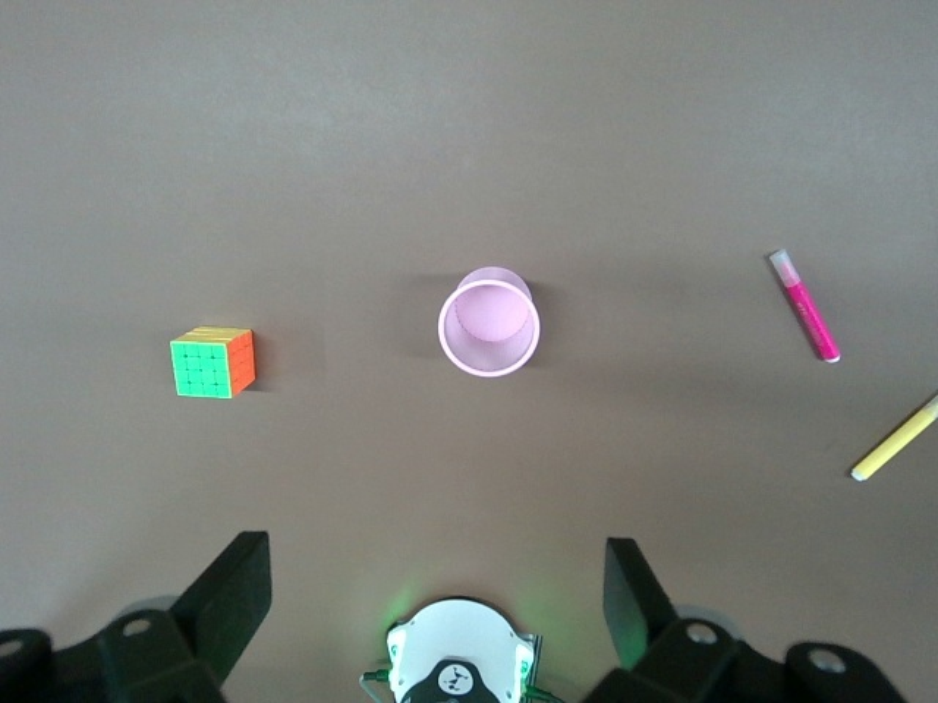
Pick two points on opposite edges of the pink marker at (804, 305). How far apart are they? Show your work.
Actual span ~ 13.1 cm
Edge pixels: (776, 253), (835, 363)
Apparent span = sqrt((835 - 776)**2 + (363 - 253)**2) = 125 px
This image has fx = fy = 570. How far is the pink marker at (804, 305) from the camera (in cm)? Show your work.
Distance = focal length * actual span / apparent span = 570 * 13.1 / 125 = 59.7 cm
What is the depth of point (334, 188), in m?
0.575
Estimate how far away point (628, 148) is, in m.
0.541
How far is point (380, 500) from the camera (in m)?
0.676
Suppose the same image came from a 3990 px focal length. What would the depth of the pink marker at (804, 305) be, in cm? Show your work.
Distance = focal length * actual span / apparent span = 3990 * 13.1 / 125 = 418.2 cm
